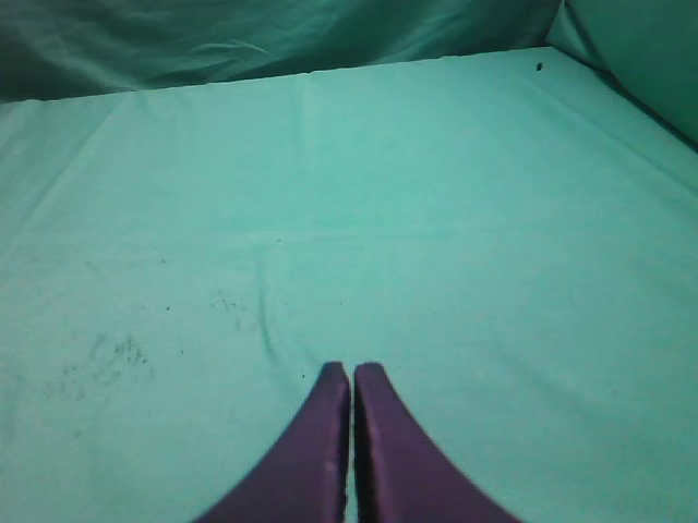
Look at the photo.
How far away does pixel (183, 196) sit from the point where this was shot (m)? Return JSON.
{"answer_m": 0.456}
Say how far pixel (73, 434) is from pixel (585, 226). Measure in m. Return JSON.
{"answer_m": 0.338}
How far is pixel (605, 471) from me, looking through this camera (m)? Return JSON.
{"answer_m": 0.235}
